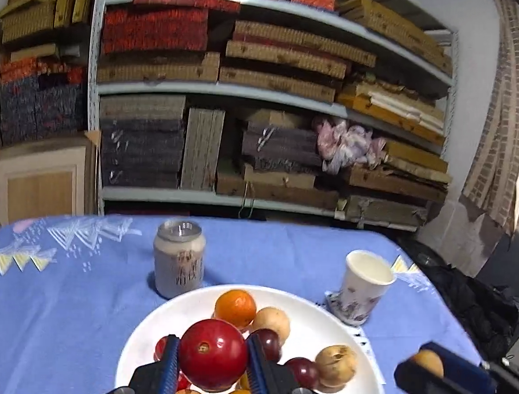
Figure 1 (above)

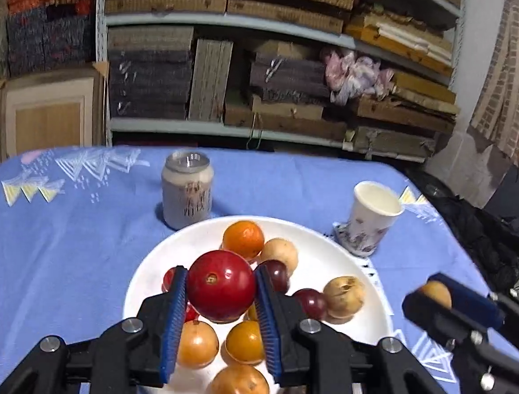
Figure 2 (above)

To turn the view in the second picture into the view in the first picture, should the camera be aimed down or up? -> up
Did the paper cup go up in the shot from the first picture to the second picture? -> yes
